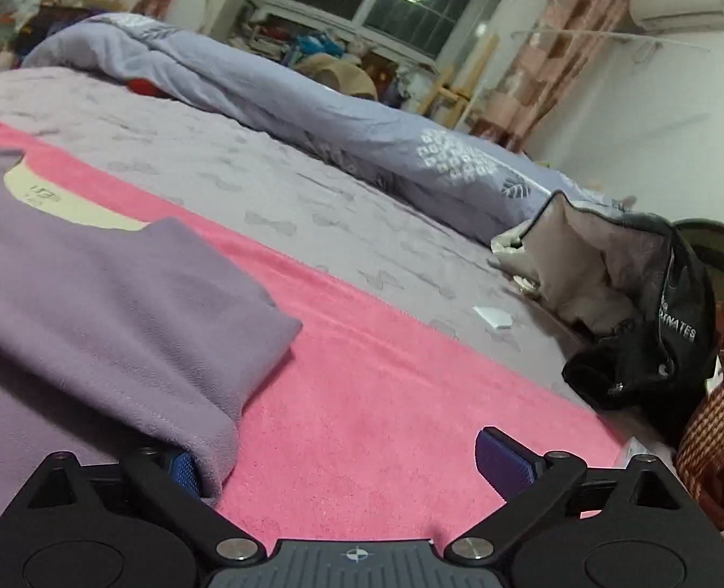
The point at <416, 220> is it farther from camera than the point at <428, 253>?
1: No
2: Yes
2
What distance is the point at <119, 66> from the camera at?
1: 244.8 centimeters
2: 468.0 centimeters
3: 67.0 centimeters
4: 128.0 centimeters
3
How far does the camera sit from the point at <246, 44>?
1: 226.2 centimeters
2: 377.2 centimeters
1
